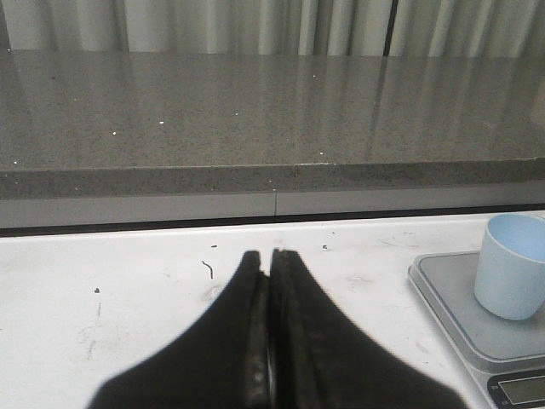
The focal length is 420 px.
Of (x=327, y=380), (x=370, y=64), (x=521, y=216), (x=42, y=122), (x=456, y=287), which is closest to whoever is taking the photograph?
(x=327, y=380)

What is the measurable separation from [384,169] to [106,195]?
0.37 metres

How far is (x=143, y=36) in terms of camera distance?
106.3 centimetres

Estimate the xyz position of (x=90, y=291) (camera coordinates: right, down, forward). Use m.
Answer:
(-0.203, 0.118, 0.468)

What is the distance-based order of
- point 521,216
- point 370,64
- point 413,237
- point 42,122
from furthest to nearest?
point 370,64 > point 42,122 > point 413,237 > point 521,216

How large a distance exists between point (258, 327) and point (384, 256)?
0.49 metres

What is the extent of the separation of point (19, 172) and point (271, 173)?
0.31 meters

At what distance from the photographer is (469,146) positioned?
62.5 cm

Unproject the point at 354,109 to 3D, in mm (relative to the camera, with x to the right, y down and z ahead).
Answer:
(148, -138, 758)

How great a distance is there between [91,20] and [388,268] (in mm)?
931

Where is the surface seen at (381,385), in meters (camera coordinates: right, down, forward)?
(0.016, 0.029, 0.060)

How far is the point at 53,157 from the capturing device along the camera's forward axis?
543mm

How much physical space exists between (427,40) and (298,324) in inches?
49.13

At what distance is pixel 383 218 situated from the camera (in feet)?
2.03

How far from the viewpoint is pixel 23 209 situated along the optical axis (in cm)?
53.8

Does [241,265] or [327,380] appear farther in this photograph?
[241,265]

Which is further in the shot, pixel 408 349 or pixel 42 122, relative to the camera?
pixel 42 122

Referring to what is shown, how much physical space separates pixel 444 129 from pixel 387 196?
6.87 inches

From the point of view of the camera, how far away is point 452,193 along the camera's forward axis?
24.50 inches

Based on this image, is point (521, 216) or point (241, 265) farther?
point (521, 216)

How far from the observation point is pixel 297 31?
111.6cm

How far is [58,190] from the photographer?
1.728ft

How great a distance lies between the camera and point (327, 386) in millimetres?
60
